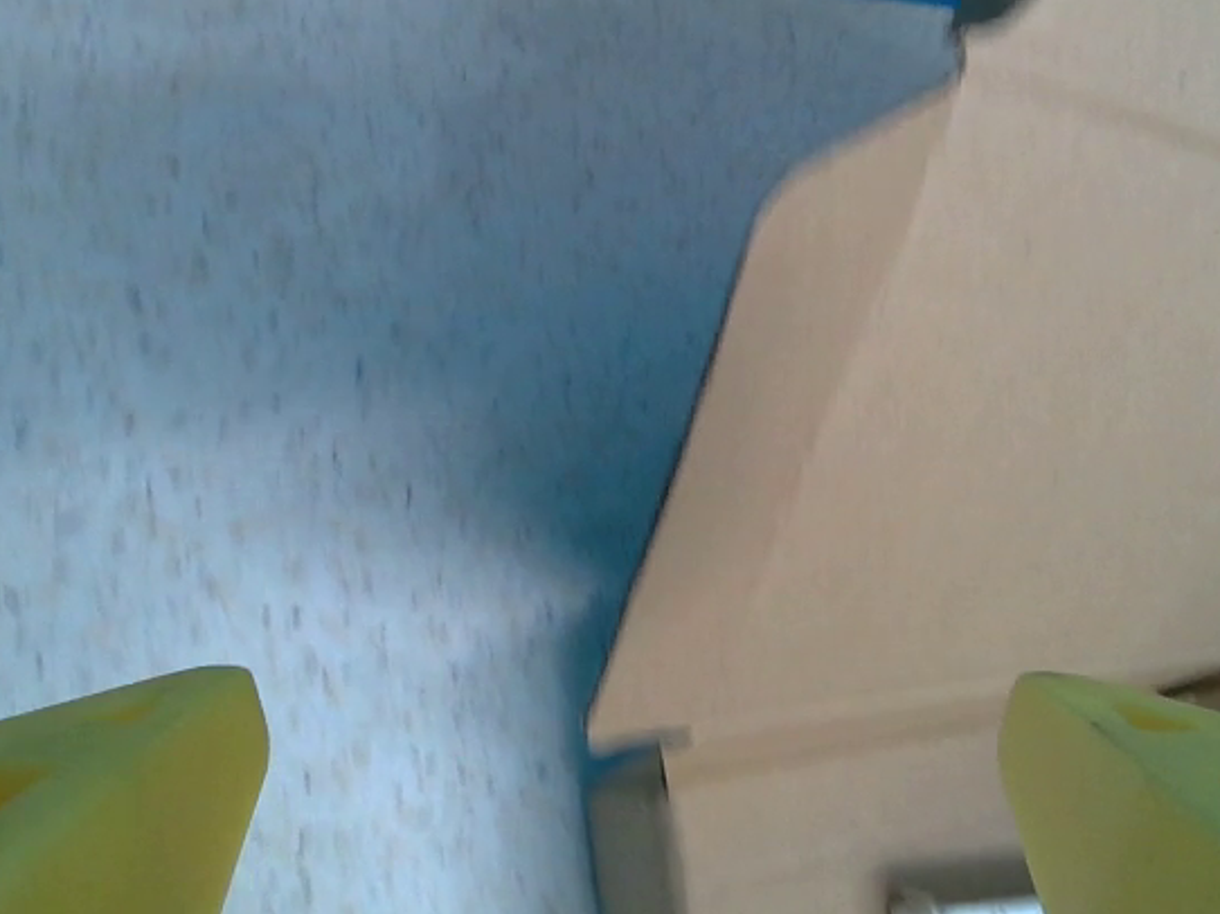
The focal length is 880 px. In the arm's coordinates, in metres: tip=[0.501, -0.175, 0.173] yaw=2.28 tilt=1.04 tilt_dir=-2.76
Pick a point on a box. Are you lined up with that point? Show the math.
Box: at (1016, 428)
Going straight down, the gripper lands at: (334, 790)
Offset right in the image ≈ 0.123 m
Offset up in the image ≈ 0.077 m
Image right, in the arm's axes = (cos(yaw), sin(yaw)) = (cos(2.28), sin(2.28)) = (-0.651, 0.759)
Image up, in the arm's axes = (-sin(yaw), cos(yaw)) = (-0.759, -0.651)
Move = offset right × image right + offset up × image up = 0.123 × (-0.651, 0.759) + 0.077 × (-0.759, -0.651) = (-0.139, 0.043) m
New position = tip + move = (0.501, -0.175) + (-0.139, 0.043) = (0.362, -0.132) m
Distance to move = √((-0.139)² + 0.043²) = 0.145 m
Lined up (within 0.02 m)? 0.145 ≥ 0.02, so no
